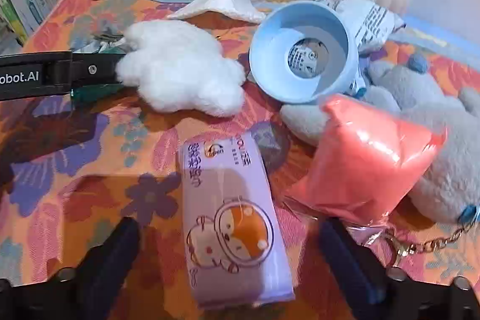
Across, is the purple packet at (237, 261) bigger than 1.6 cm? -> yes
How far does the floral cloth at (73, 172) sit from the plush at (176, 65)? Answer in a sentence. -> My estimate is 9.5 cm.
Compute the depth of the floral cloth at (73, 172) in camera coordinates. Answer in a sentence. -> That's 14.7 cm.
